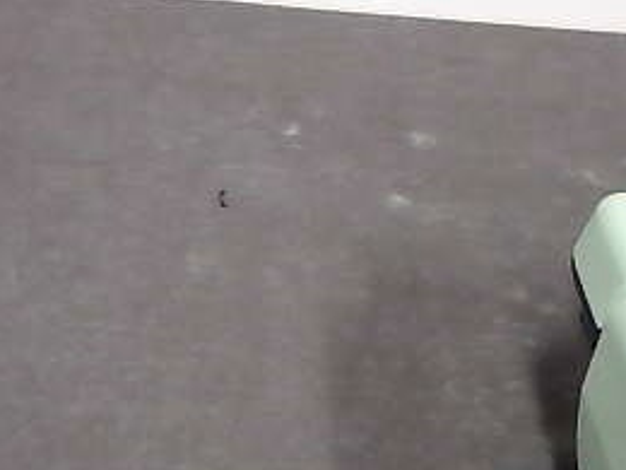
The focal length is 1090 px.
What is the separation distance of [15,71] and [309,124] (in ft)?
0.498

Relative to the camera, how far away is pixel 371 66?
615mm

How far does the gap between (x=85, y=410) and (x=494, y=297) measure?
160 mm

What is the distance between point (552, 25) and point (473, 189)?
0.849 ft

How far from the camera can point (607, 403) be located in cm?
26.9

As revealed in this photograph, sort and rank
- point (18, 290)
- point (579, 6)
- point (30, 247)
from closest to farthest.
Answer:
point (18, 290)
point (30, 247)
point (579, 6)

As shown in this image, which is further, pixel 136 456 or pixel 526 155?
pixel 526 155

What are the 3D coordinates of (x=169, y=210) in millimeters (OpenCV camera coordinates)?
(-58, -10, 443)

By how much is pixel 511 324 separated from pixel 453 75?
0.256 m

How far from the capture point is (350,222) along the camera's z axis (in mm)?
448

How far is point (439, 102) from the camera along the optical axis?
0.578 m

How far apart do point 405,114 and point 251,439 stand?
0.274 meters

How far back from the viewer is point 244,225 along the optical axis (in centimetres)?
43.8

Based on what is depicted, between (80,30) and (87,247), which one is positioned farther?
(80,30)

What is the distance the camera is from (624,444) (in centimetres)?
25.5

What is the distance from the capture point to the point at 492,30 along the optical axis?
27.34 inches

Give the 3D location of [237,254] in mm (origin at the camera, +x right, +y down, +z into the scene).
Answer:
(-29, 7, 416)

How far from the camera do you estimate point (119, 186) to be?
457 mm

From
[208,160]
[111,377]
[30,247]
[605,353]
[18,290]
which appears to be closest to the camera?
[605,353]

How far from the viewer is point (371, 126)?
540mm

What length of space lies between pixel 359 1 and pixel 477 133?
7.45 inches

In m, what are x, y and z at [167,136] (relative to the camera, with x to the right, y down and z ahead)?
(-0.067, -0.045, 0.509)

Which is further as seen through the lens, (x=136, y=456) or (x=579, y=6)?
(x=579, y=6)
